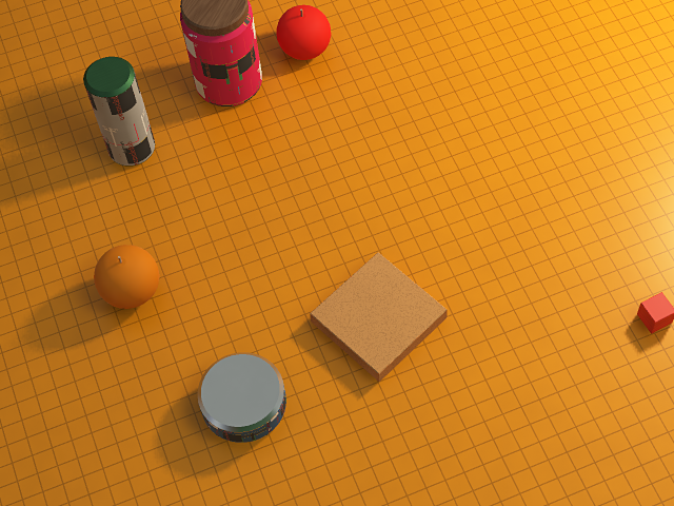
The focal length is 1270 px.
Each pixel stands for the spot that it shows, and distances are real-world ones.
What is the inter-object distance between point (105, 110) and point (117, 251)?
0.151 meters

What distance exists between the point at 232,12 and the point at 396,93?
0.222m

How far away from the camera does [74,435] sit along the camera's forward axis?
4.140 ft

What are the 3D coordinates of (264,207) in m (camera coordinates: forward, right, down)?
(1.386, -0.079, -0.050)

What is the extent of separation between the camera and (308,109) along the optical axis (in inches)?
57.10

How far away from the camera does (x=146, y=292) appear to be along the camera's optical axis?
1298 millimetres

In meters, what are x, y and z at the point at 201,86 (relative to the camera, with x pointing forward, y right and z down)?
(1.435, -0.153, -0.187)

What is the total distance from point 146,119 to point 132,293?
0.208m

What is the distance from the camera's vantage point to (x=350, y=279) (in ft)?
4.308

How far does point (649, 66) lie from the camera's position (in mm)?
1459

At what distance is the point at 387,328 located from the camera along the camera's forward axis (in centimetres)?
128.3

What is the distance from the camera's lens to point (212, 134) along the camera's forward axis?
56.63 inches

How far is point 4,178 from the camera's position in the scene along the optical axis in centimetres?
142.0

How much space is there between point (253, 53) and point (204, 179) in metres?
0.150

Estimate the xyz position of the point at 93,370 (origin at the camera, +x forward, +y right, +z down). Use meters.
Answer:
(1.297, -0.248, 0.119)

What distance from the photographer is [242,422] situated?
4.012ft

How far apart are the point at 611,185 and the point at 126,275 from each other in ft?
1.741

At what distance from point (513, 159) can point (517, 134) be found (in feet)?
0.115
